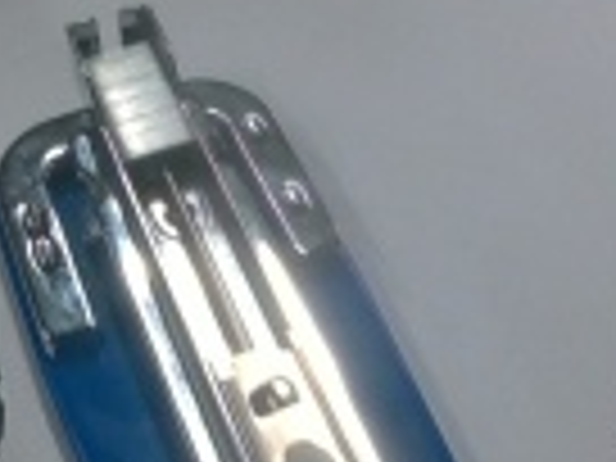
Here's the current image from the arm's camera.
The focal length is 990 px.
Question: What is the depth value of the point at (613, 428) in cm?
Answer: approximately 16.8 centimetres

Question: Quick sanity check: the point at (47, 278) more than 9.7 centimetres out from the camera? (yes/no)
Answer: yes

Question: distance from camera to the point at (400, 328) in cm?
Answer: approximately 17.8 centimetres

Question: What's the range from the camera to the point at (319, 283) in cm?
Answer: approximately 16.5 centimetres

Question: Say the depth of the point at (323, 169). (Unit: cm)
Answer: approximately 19.9 centimetres

